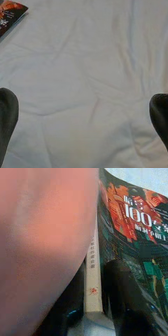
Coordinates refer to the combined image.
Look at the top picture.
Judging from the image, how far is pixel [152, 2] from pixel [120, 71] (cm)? approximately 27.4 centimetres
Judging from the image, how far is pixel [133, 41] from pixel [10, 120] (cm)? approximately 34.4 centimetres
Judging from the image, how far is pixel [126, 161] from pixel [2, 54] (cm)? approximately 23.7 centimetres
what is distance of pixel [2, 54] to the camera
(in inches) approximately 12.5 inches
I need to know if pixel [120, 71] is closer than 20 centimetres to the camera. no
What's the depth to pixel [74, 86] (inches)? approximately 12.1 inches
